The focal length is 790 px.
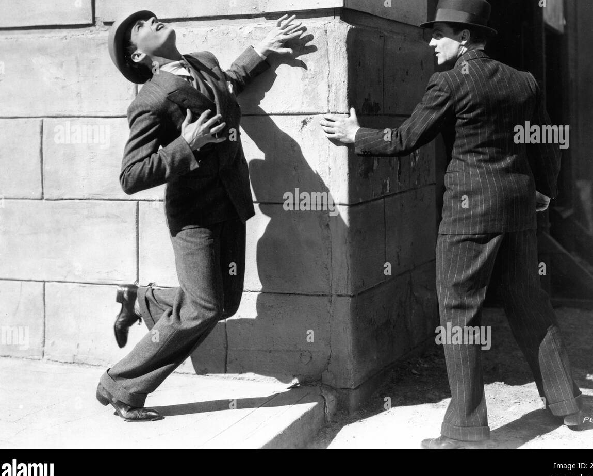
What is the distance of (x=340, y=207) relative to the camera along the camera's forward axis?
4.63m

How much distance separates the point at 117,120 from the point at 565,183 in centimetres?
470

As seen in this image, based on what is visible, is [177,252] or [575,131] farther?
[575,131]

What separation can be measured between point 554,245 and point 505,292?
301cm

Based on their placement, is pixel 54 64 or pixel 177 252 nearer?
pixel 177 252

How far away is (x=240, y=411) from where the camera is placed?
442cm

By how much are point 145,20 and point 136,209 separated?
1319 mm

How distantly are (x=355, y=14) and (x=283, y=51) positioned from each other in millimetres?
511

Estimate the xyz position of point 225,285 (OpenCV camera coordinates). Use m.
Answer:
(-0.40, 0.27, 4.48)

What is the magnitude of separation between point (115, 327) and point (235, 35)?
6.25 ft

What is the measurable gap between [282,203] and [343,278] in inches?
23.1

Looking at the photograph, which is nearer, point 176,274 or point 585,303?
point 176,274

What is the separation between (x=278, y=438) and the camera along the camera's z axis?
4100mm

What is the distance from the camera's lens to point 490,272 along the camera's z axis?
4.12 m

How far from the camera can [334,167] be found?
4612mm

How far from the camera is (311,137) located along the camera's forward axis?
183 inches

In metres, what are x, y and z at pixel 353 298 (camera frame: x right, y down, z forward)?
(0.34, 0.36, 4.69)

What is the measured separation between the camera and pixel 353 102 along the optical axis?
15.1 ft

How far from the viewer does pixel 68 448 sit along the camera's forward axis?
13.0 ft

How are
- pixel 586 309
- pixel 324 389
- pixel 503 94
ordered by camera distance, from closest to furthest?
pixel 503 94 < pixel 324 389 < pixel 586 309

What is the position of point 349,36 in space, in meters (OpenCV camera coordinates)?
(0.31, -1.16, 4.53)

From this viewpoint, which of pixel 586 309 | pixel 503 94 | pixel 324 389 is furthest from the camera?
pixel 586 309

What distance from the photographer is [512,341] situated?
6.07m
